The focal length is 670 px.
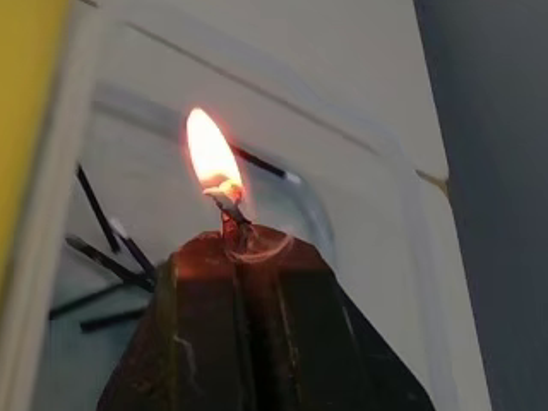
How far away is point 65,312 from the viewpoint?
0.665 feet

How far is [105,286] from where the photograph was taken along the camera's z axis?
21.7cm

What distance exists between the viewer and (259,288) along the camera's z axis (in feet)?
0.267

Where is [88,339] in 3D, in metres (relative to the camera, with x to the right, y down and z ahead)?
(-0.057, 0.041, 0.204)

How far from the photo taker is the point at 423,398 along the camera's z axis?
7.2 centimetres

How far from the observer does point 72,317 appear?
0.204 metres

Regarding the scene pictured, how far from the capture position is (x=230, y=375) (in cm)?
6.7

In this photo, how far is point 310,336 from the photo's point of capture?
0.072 m

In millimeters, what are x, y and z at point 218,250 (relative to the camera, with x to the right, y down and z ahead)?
(-7, 6, 90)

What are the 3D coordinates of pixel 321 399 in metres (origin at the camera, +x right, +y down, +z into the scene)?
(0.004, 0.018, 0.066)

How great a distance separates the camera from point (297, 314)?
75mm

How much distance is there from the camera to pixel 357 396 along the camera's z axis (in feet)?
0.220
